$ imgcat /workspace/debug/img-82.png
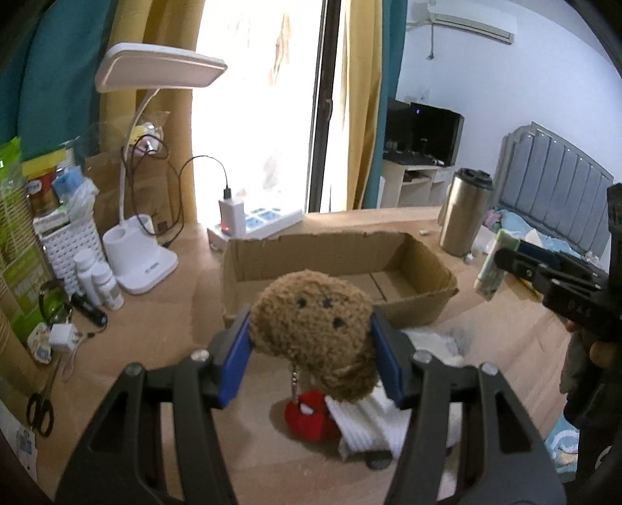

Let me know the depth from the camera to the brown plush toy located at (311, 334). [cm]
Approximately 9.9 cm.

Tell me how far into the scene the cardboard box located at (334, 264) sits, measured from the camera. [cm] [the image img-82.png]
The cardboard box located at (334, 264) sits about 32.9 cm away.

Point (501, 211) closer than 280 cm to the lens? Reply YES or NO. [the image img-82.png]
YES.

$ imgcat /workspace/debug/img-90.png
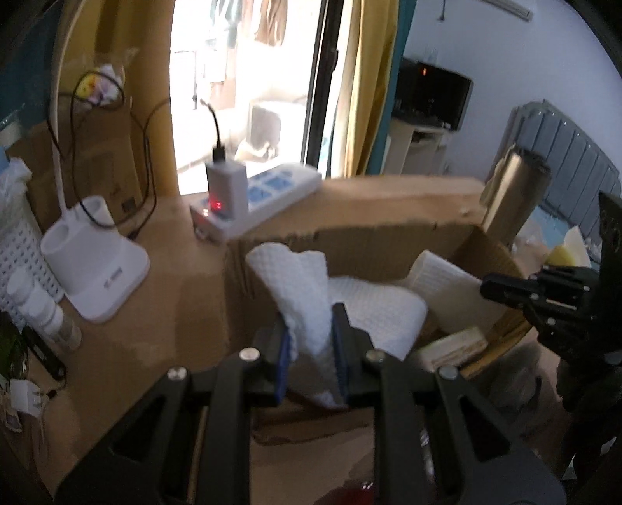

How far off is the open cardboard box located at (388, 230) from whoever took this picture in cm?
18.6 cm from the camera.

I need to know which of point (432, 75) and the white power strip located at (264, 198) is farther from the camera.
Farther: point (432, 75)

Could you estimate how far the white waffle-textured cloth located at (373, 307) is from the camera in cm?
Roughly 13.7 cm from the viewpoint.

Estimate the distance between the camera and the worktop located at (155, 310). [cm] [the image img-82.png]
The worktop located at (155, 310) sits about 25.4 cm away.

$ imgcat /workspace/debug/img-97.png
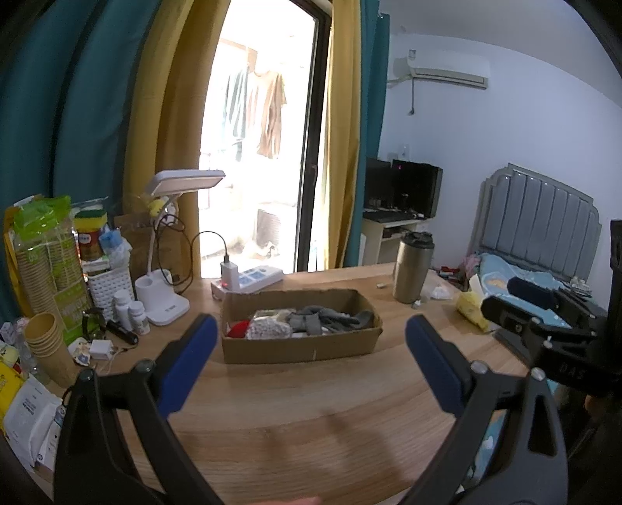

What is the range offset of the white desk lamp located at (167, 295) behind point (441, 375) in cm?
The white desk lamp located at (167, 295) is farther by 36.6 cm.

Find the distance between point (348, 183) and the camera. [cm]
Looks like 119.8 cm.

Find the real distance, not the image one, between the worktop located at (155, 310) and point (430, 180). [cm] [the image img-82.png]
Close to 175.4 cm.

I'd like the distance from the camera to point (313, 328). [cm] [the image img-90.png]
That's 9.8 cm.

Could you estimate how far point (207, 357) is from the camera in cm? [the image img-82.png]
Looks like 7.3 cm.

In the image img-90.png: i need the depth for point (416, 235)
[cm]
19.9 cm, roughly.

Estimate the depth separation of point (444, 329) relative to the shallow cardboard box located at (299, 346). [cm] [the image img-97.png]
10.7 cm behind.

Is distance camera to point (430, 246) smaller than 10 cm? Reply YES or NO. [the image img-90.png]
NO.

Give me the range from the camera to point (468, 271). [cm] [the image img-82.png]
About 37.7 cm.

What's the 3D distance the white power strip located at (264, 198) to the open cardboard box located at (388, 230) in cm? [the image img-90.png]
Just about 15.6 cm.

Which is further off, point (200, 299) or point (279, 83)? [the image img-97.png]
The farther one is point (279, 83).

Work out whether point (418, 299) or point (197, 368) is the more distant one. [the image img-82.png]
My answer is point (418, 299).

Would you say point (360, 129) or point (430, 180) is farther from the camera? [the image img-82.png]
Point (430, 180) is further away.

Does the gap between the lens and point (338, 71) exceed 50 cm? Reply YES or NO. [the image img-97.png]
YES.

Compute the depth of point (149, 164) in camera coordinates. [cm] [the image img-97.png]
I'd say 48.4 cm.

